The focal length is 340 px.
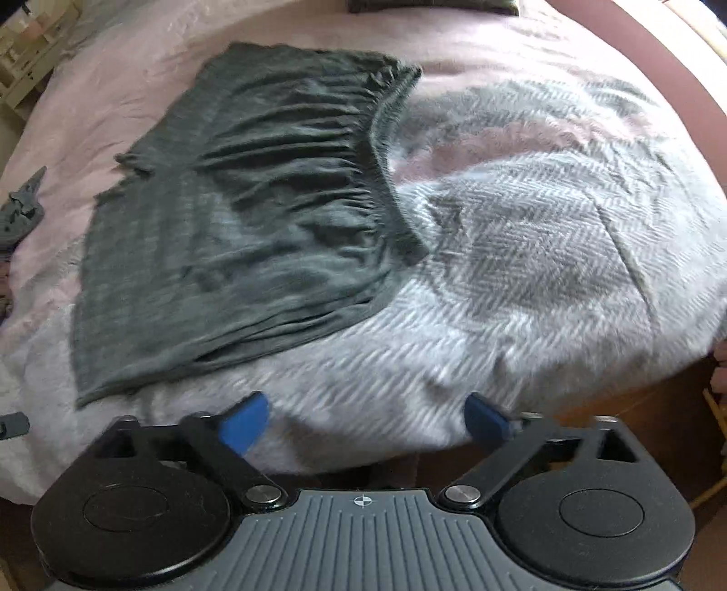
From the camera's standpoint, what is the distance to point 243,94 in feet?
1.18

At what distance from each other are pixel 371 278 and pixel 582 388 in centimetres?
18.9

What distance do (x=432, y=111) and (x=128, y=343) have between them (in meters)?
0.38

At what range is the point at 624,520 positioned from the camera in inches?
1.60

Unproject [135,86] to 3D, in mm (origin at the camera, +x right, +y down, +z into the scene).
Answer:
(-437, -442, 432)

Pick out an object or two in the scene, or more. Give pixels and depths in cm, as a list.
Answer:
- herringbone blanket [523,255]: 25.1 cm

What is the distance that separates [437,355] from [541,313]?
8.9cm

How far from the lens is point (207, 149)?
0.33 m

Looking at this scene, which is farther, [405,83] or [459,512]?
[405,83]

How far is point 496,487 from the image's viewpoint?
0.06 m

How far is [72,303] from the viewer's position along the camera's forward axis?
29.5 centimetres

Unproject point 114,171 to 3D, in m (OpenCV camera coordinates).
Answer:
(-0.361, -0.212, 0.366)

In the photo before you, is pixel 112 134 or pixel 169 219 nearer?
pixel 169 219

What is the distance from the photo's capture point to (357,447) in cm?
23.4

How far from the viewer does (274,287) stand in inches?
9.91

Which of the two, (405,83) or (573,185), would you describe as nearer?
(573,185)

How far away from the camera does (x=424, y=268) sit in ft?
0.89

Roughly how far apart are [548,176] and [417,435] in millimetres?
260
